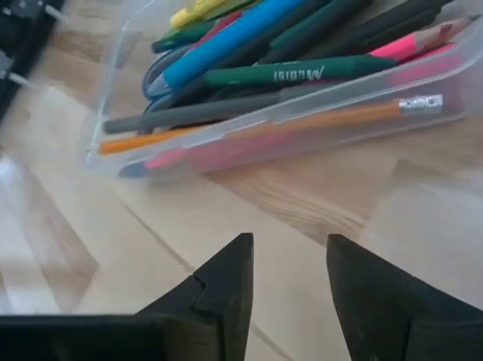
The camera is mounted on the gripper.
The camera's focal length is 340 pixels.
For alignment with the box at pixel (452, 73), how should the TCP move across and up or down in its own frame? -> Right by 5.9 cm and up by 5.2 cm
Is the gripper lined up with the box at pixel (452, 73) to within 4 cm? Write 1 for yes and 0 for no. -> 0
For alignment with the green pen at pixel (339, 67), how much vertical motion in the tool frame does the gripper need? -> Up by 5.4 cm
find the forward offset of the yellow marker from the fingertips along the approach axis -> 14.0 cm
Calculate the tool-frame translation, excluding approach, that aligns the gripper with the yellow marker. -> Left by 5.9 cm and up by 8.1 cm
